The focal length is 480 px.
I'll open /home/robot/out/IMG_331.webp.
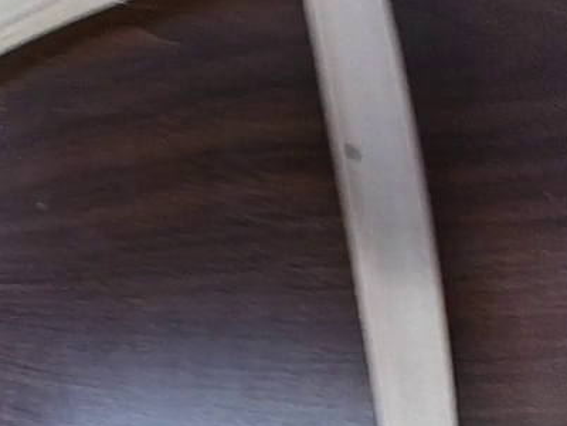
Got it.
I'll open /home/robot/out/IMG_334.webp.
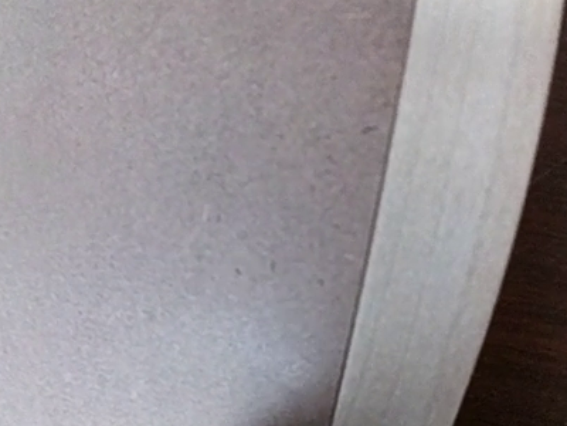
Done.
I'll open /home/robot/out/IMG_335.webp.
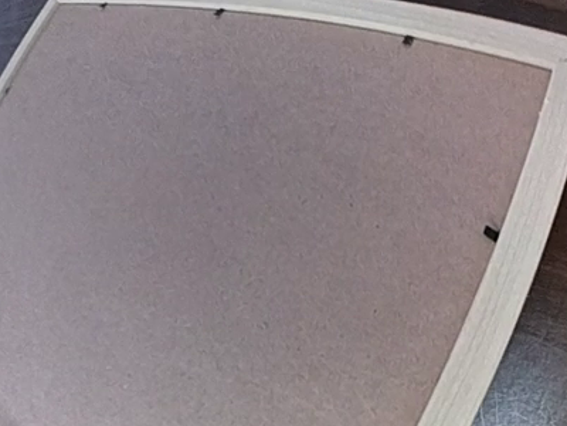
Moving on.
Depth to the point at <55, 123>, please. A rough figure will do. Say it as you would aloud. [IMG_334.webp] ten centimetres
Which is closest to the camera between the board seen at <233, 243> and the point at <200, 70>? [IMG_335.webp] the board seen at <233, 243>
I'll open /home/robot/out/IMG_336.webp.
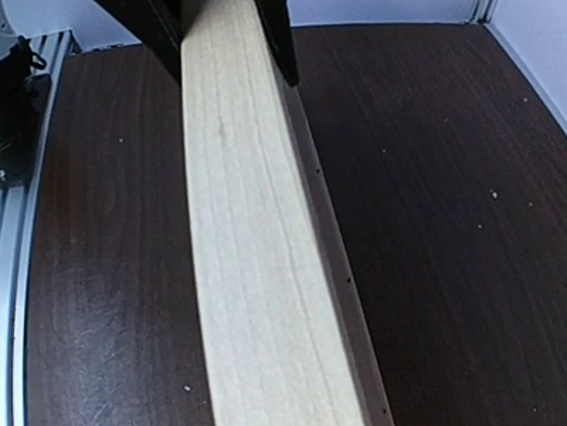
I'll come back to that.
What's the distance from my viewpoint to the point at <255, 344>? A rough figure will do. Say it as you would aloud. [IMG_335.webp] twenty-one centimetres
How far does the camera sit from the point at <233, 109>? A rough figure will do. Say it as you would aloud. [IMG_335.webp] twenty-six centimetres
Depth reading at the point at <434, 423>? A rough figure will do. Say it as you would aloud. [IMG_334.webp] six centimetres
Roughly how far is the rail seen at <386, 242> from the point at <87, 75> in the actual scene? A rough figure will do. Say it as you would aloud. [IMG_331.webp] fourteen centimetres
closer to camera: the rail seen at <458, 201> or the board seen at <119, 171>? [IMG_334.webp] the rail
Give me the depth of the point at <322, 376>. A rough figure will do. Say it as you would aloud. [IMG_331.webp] seventeen centimetres
